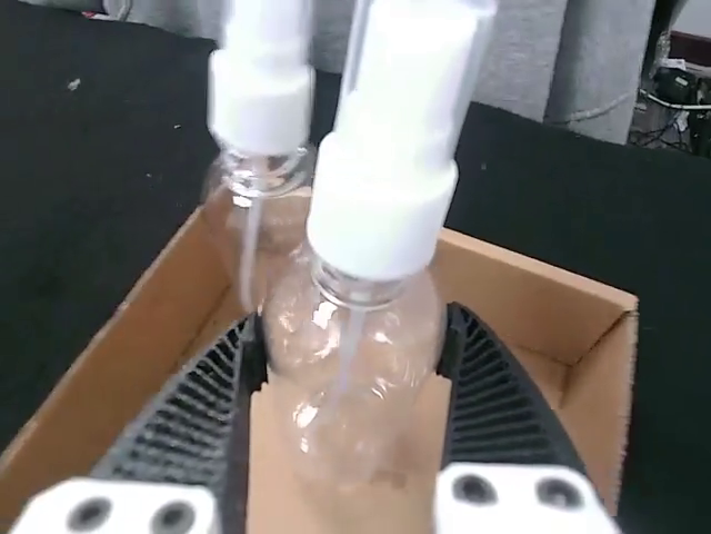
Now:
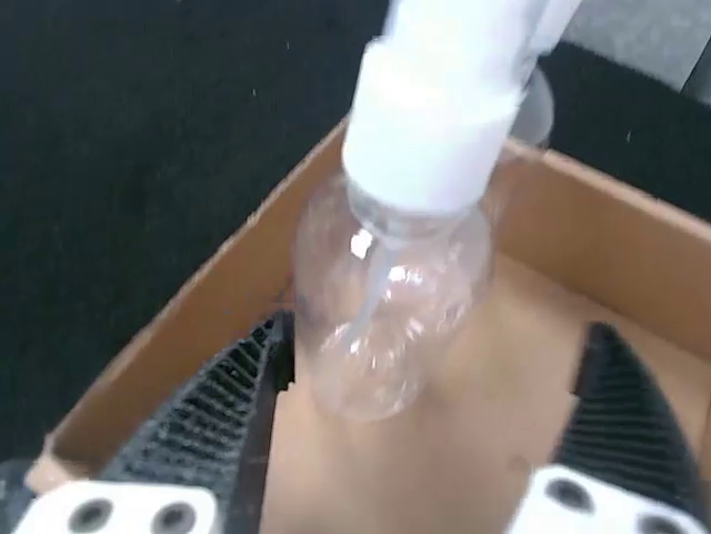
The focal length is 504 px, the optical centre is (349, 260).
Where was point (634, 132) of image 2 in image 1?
[488, 161]
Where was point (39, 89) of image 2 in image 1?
out of view
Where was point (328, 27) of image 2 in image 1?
hidden
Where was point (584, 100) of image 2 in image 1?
hidden
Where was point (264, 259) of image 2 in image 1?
[149, 337]
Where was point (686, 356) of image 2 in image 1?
[547, 355]
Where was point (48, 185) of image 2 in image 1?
out of view
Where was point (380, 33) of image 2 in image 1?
hidden
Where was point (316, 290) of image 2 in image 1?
moved
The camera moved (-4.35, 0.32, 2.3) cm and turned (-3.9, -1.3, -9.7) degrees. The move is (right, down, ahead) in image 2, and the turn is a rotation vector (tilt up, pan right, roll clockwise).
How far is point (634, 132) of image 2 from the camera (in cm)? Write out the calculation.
Same point in image 1: (488, 161)
Lens distortion: small
With the camera's turn undone = (488, 161) rotated by (3.9, 1.3, 9.7) degrees = (520, 151)
Shift in x = 520 - 634 = -114 px
Pixels from centre = 520 - 349 = 171 px
Depth = (focal length * move right - pixels from centre * move ahead) / shift = (504 * (-4.35) - 171 * 2.3) / (-114) = (-2192.4 - 393.3) / (-114) = -2585.7 / (-114) = 22.7 cm
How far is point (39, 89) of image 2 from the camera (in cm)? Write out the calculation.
Same point in image 1: out of view, so can't triangulate
Depth by eye: about 24.2 cm
